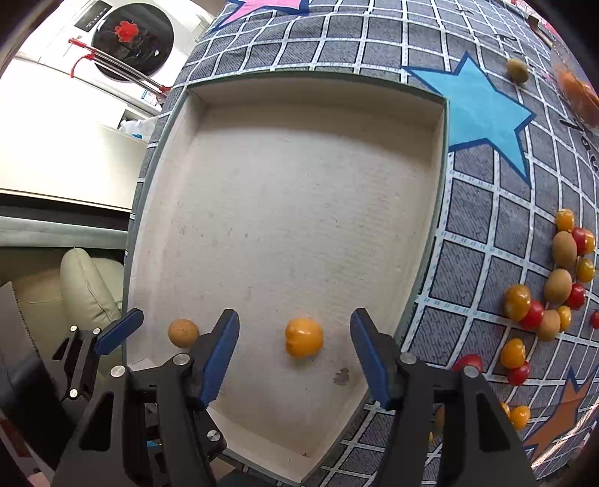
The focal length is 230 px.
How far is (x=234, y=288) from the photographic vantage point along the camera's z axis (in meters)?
0.161

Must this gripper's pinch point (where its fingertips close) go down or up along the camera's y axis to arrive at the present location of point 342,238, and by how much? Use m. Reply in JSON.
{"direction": "up", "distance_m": 0.047}

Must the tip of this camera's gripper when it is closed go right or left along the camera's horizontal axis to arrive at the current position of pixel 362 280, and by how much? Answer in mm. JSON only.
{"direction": "right", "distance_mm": 40}

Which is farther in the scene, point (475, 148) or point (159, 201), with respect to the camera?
point (159, 201)

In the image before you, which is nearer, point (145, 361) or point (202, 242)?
point (202, 242)

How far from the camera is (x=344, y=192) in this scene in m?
0.138

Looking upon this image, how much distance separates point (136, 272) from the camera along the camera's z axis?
17.3 centimetres

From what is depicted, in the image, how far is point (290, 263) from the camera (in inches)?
5.83

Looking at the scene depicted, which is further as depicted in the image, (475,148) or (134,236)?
(134,236)

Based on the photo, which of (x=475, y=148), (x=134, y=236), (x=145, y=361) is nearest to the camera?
(x=475, y=148)

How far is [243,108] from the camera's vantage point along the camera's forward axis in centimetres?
16.5

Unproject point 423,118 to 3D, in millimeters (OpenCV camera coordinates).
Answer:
(83, -88, 112)

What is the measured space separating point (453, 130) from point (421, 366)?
151mm

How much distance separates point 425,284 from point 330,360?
0.078m

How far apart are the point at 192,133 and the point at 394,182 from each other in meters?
0.178

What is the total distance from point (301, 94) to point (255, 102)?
0.149ft

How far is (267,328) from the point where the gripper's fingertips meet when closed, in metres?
0.033

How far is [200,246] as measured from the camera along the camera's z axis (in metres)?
0.172

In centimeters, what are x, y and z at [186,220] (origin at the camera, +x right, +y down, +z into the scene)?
(-9.1, -2.9, 17.9)

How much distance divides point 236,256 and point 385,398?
131mm

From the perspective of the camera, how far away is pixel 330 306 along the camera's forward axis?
0.140 m

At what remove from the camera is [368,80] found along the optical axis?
104mm

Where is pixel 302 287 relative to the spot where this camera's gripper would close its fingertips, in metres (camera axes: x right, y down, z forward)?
(0.004, -0.017, 0.016)

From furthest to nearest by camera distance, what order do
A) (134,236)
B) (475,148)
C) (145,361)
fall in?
(145,361), (134,236), (475,148)

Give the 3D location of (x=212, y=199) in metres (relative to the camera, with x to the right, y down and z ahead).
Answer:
(-0.064, -0.044, 0.170)

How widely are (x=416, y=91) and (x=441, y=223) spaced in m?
0.082

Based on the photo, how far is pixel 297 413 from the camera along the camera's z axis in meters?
0.146
